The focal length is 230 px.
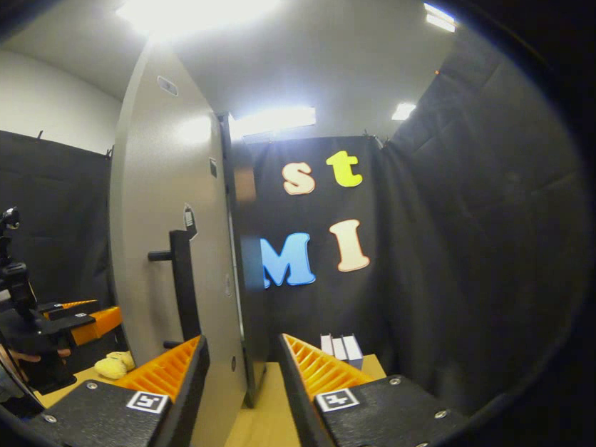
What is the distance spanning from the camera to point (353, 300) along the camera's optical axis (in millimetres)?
999

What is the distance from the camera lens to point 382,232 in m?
1.106

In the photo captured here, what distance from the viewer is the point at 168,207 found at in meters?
0.205

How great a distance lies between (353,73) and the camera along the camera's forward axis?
189.4 cm

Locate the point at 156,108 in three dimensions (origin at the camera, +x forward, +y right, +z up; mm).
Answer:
(189, -146, 152)

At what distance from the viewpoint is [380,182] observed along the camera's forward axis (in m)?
1.224

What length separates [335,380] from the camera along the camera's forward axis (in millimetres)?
76

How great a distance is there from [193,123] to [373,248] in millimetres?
996

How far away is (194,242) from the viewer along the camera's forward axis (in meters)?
0.264

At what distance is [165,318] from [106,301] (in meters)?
1.098

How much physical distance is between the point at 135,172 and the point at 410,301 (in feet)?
3.390

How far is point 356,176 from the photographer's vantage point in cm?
125.8

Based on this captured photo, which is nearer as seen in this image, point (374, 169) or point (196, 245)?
point (196, 245)

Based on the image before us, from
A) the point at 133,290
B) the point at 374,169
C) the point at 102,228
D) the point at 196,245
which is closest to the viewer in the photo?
the point at 133,290

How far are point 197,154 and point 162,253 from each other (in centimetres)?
21.8

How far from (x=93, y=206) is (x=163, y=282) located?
3.912 ft

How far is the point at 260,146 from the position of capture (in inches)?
54.02

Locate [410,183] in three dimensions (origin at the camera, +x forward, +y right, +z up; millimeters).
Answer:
(1011, 561, 219)

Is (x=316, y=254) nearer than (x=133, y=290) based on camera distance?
No

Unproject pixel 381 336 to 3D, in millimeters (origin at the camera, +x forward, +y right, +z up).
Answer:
(922, 430, -585)

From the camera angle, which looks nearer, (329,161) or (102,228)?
(102,228)

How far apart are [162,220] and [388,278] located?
1033 mm

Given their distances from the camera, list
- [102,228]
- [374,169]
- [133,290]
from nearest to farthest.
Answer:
[133,290] < [102,228] < [374,169]
